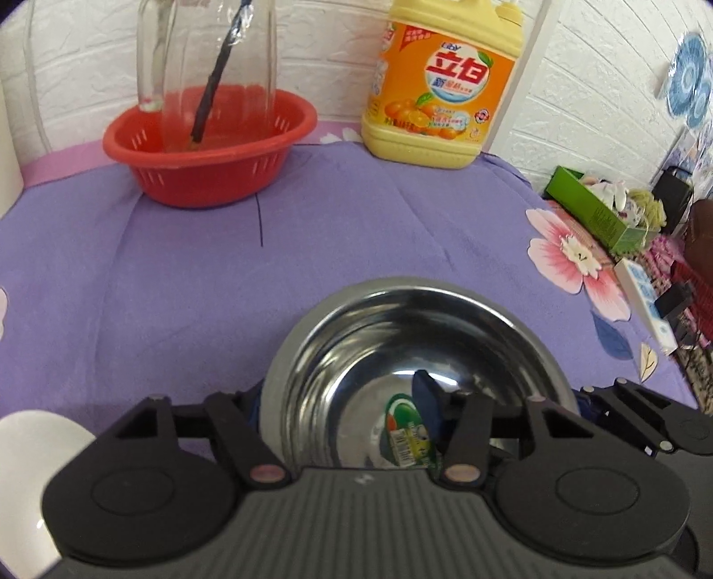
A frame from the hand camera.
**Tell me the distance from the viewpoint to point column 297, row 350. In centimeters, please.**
12.4 centimetres

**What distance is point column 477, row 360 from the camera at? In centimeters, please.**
17.0 centimetres

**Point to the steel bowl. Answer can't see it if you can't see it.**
column 401, row 329

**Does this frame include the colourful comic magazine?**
no

